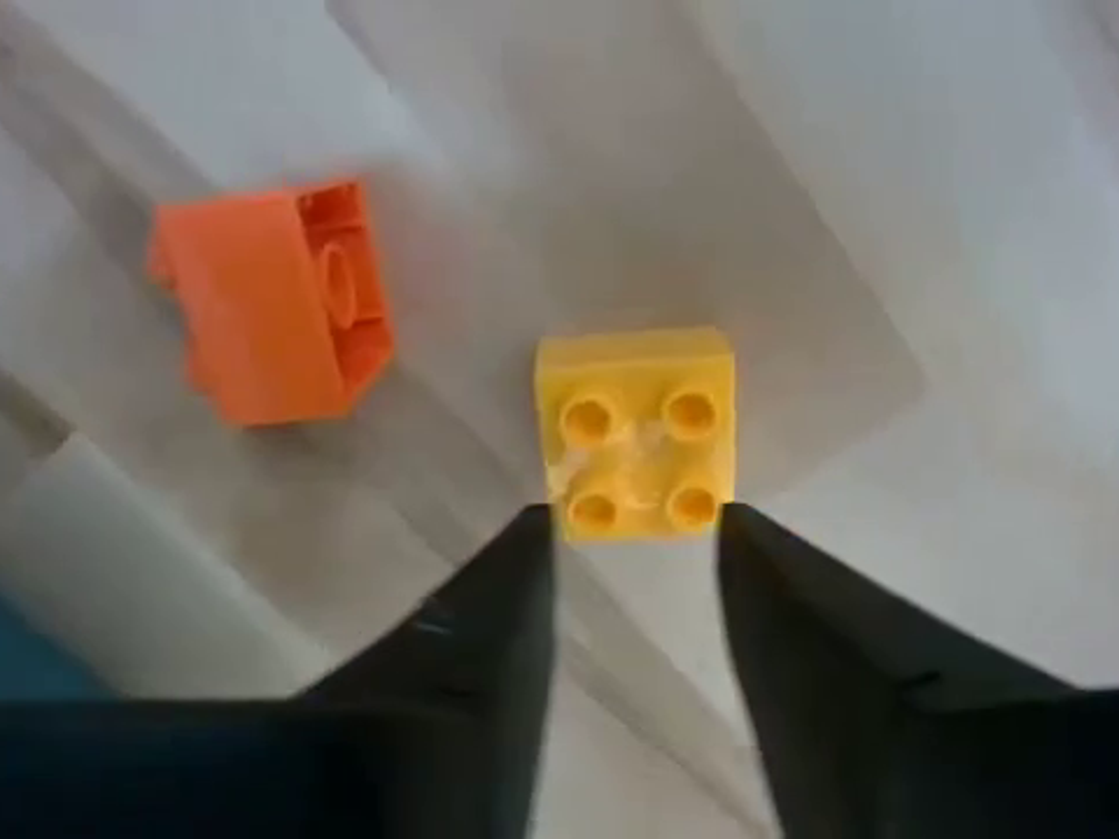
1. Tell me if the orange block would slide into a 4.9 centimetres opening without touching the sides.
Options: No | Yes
Yes
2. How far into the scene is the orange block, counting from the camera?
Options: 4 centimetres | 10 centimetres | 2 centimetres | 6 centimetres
10 centimetres
